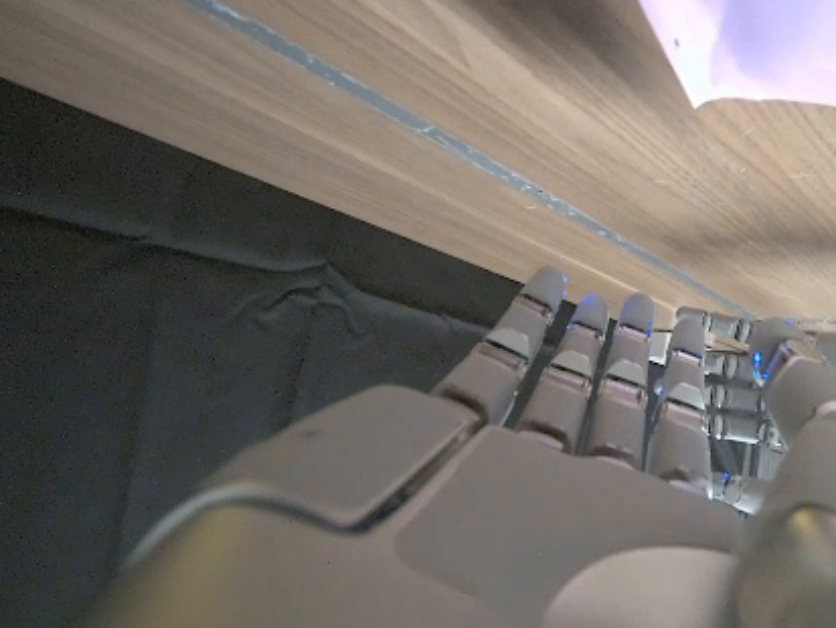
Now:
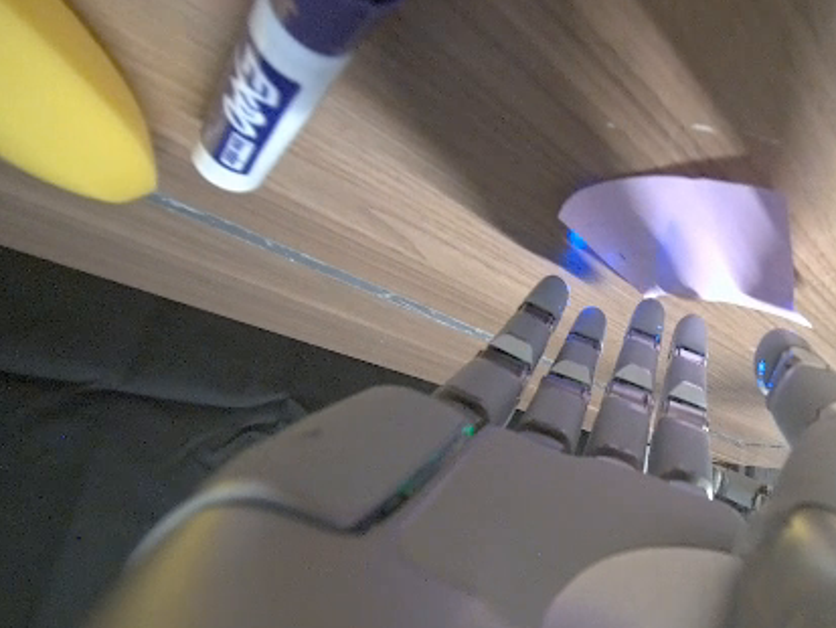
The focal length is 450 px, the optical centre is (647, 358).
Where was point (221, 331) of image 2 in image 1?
[256, 194]
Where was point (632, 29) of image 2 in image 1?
out of view
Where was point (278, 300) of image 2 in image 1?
[313, 150]
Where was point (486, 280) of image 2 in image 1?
[530, 97]
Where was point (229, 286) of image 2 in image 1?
[265, 133]
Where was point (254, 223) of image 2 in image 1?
[296, 30]
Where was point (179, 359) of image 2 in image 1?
[221, 220]
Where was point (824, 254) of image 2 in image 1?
out of view
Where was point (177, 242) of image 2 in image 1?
[216, 68]
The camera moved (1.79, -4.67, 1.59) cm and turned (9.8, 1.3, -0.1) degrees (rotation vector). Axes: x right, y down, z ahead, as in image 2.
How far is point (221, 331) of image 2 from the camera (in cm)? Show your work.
Same point in image 1: (256, 194)
Lens distortion: small, but non-square pixels can throw off triangulation
Estimated depth ≈ 41.8 cm
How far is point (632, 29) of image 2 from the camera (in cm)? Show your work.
Same point in image 1: out of view, so can't triangulate
Estimated depth ≈ 9.5 cm
